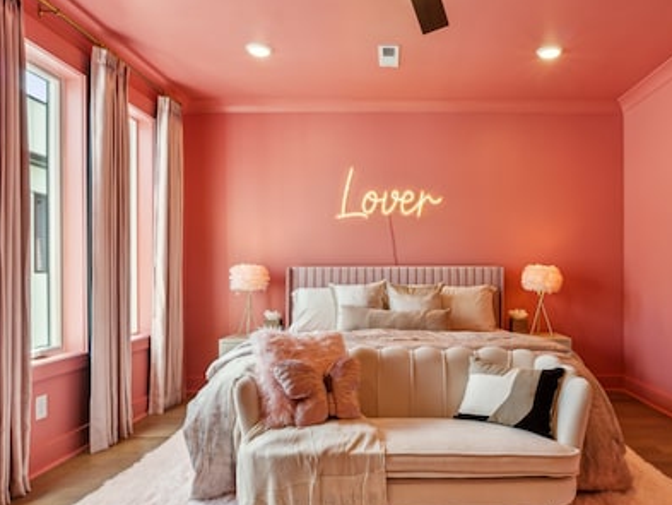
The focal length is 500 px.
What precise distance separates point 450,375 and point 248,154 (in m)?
3.44

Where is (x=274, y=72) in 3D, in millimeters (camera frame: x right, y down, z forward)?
(-510, -1563, 4532)

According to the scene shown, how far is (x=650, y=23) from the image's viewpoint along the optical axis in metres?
3.33

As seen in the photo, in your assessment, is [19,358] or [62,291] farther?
[62,291]

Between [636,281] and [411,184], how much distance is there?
2.46m

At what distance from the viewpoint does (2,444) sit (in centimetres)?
279

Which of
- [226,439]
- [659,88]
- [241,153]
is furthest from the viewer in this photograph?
[241,153]

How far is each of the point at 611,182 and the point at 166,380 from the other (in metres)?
4.78

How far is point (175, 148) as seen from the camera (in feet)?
16.3

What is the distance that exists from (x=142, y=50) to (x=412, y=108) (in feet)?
8.11

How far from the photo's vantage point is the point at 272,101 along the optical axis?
17.2 ft

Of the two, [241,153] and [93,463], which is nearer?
[93,463]

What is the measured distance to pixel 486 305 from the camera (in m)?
4.27

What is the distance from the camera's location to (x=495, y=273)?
15.8ft

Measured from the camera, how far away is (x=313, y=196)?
5209 millimetres

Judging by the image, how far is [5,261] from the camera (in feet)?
9.44

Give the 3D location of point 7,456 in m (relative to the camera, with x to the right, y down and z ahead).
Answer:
(-1.73, 1.09, 2.83)

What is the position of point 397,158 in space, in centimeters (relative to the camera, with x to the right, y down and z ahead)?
(66, -96, 513)

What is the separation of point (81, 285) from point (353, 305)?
203 cm

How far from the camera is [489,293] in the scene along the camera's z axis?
4.38m

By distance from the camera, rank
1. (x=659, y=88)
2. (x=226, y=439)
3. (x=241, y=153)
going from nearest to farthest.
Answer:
(x=226, y=439)
(x=659, y=88)
(x=241, y=153)

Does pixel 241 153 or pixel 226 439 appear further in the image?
pixel 241 153

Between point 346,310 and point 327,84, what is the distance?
2143 millimetres
